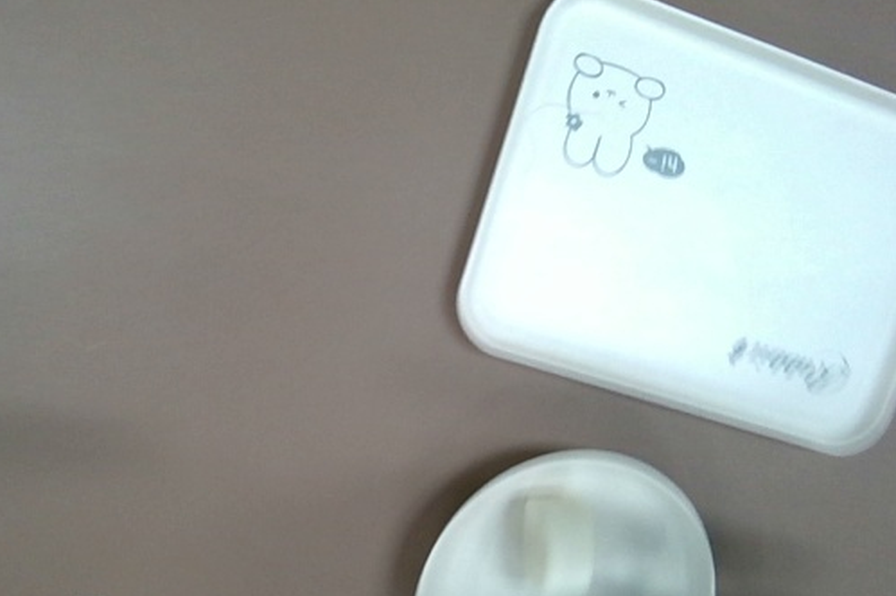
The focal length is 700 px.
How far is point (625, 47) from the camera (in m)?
0.406
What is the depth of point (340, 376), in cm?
42.2
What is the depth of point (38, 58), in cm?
37.5
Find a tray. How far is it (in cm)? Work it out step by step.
Position in the image: (701, 243)
Edge pixels: (662, 403), (771, 48)
Size in pixels = √((771 - 662)² + (403 - 48)²) = 371 px
Real size ≈ 22.5 cm
Depth = focal length × real size / size in pixels = 700 × 22.5 / 371 = 42.5 cm
